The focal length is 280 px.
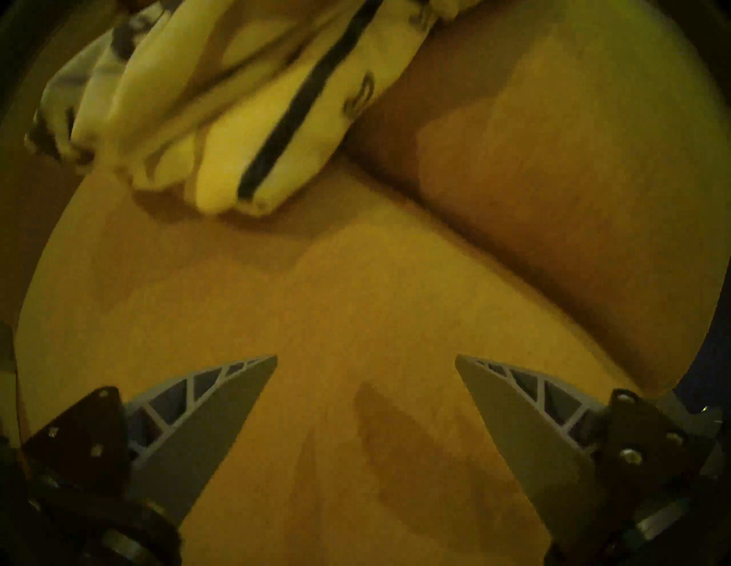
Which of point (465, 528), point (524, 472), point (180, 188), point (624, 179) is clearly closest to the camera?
point (524, 472)

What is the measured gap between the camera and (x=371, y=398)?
15.3 cm

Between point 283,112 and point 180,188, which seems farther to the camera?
point 180,188

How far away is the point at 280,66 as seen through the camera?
0.160 metres

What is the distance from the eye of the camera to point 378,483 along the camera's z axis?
13.8cm

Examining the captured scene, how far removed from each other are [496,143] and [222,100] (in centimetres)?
18.5

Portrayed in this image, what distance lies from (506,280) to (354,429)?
0.444 ft

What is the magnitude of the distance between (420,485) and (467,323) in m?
0.095

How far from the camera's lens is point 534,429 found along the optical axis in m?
0.067

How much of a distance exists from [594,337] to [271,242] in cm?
24.2

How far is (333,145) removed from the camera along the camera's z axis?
0.614 feet

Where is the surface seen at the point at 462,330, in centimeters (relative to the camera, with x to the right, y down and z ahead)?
(5.9, 2.9, 16.7)

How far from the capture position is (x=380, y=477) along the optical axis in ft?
0.454

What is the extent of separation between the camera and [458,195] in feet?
0.653

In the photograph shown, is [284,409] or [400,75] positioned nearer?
[284,409]

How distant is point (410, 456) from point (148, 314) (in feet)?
0.705

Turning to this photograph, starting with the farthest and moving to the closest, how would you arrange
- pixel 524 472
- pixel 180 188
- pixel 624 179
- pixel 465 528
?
pixel 180 188
pixel 624 179
pixel 465 528
pixel 524 472

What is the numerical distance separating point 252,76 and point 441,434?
0.791 ft

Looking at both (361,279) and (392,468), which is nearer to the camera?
(392,468)

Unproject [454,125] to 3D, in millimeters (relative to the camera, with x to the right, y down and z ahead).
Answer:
(64, -114, 189)

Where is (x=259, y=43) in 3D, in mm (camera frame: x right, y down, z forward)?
(-64, -147, 145)

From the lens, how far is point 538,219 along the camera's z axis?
0.175 metres

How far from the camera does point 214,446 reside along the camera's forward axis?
0.075m
